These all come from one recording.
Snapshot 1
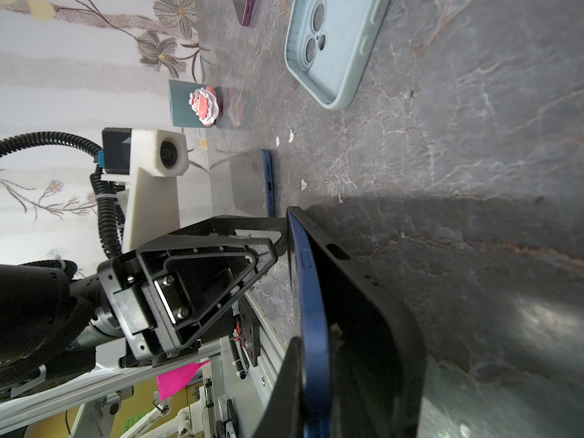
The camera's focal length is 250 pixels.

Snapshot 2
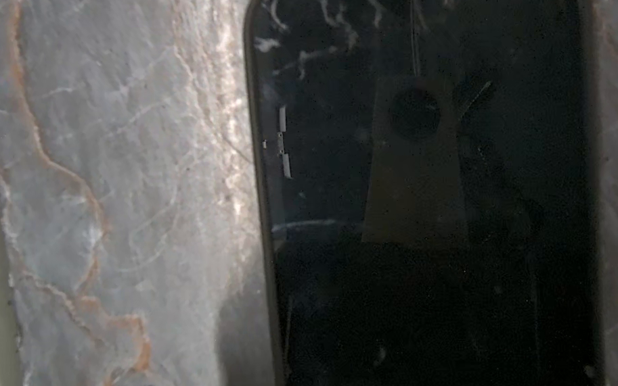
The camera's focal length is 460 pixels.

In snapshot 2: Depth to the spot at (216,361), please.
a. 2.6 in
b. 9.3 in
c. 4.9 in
c
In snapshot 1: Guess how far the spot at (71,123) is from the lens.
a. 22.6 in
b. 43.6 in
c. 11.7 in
a
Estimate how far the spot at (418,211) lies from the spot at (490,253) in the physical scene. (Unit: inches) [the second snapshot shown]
0.7 in
